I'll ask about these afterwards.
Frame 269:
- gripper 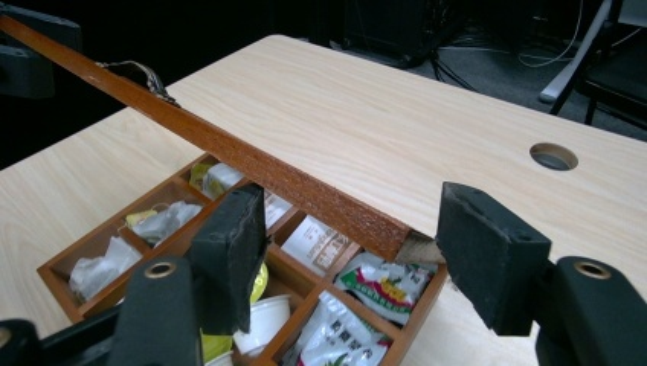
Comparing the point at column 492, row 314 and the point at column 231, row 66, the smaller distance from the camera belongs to the point at column 492, row 314.
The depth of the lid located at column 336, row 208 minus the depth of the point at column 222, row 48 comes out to -72.0 cm.
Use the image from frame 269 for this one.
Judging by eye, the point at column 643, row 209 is 32.5 cm from the camera.
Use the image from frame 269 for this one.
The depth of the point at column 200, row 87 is 54.9 cm.
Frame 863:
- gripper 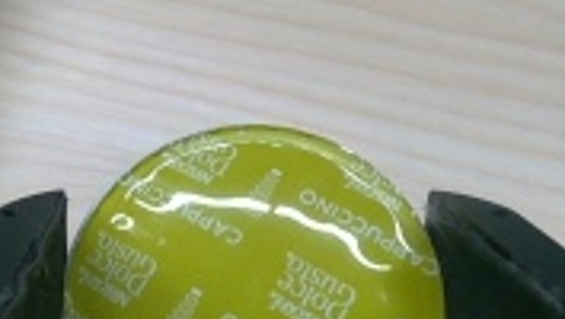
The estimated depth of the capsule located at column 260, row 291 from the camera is 8.6 cm.
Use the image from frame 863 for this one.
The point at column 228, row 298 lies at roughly 8.6 cm from the camera.
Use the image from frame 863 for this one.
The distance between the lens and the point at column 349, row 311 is 8.7 cm.
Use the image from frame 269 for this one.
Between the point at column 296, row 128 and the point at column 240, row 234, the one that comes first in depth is the point at column 240, row 234.
